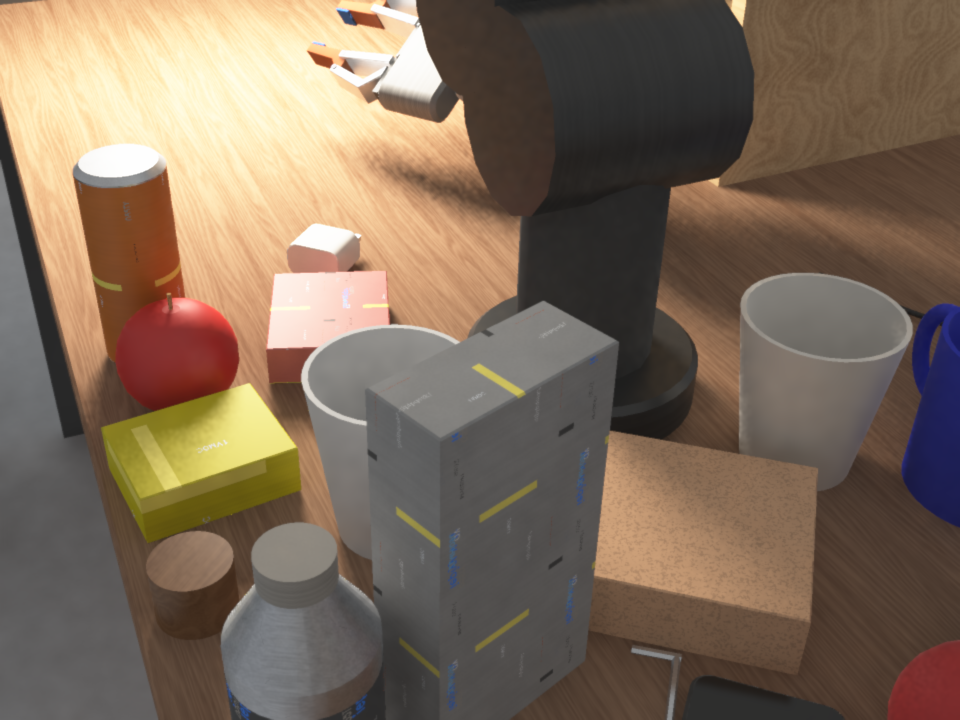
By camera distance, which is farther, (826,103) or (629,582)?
(826,103)

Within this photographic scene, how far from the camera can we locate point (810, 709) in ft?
1.69

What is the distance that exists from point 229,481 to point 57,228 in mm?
373

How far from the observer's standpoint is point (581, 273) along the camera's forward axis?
633 mm

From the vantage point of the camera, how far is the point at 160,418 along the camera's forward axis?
0.64 m

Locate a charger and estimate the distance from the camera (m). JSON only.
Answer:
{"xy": [323, 250], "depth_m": 0.813}

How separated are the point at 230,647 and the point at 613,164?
0.988 ft

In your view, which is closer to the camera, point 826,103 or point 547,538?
point 547,538

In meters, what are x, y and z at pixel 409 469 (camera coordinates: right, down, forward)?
(-0.025, 0.039, 0.412)

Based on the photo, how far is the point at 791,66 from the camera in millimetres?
938

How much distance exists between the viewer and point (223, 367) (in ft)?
2.21

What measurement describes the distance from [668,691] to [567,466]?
0.462 ft

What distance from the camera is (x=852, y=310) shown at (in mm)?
654

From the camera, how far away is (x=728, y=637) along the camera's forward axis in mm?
538

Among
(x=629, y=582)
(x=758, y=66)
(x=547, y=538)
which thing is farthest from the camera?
(x=758, y=66)

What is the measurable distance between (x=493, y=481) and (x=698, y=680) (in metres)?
0.17

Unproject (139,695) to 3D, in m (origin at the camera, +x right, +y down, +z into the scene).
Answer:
(-0.378, 0.372, 1.286)

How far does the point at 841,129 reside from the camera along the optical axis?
1001 millimetres
